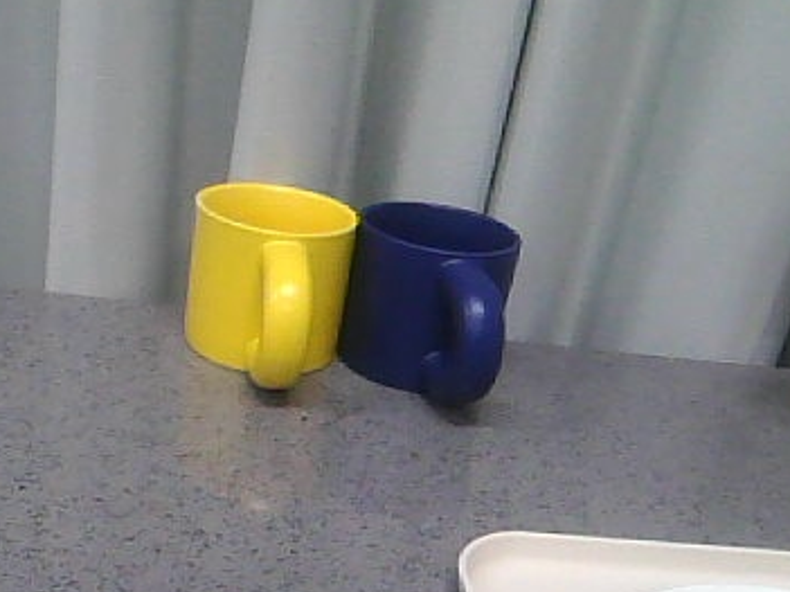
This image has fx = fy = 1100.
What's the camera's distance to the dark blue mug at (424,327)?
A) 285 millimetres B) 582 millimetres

B) 582 millimetres

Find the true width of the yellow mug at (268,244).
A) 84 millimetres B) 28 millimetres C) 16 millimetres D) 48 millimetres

A) 84 millimetres

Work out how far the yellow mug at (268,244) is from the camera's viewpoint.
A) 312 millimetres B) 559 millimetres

B) 559 millimetres

